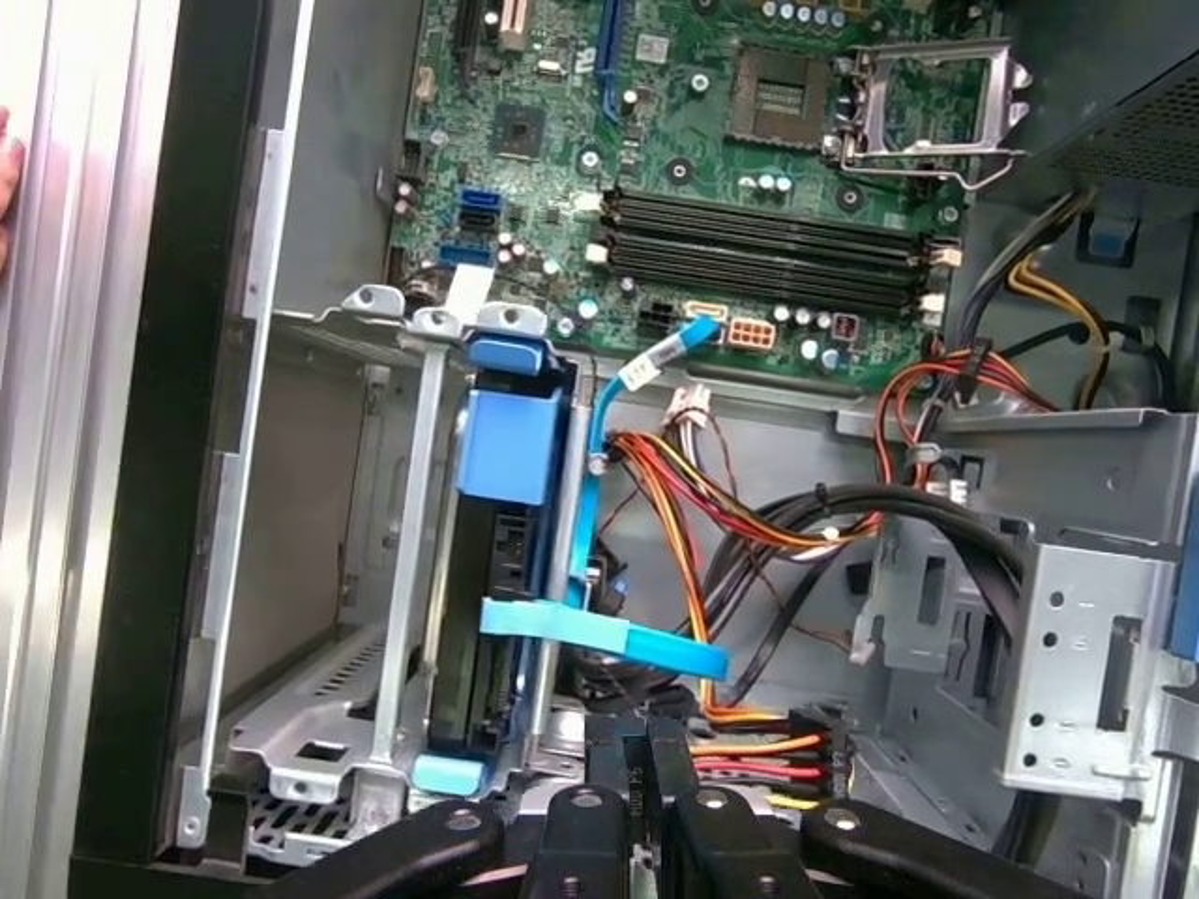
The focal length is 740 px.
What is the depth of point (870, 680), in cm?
34.2
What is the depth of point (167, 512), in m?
0.169
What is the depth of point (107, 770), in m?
0.170
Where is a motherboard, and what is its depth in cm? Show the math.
Location: (630, 154)
Endpoints: (408, 120), (962, 205)
Span in pixels = √((962 − 408)² + (205 − 120)²) = 560 px
Actual span ≈ 24.7 cm
Distance from the camera = focal length × actual span / span in pixels = 740 × 24.7 / 560 = 32.6 cm
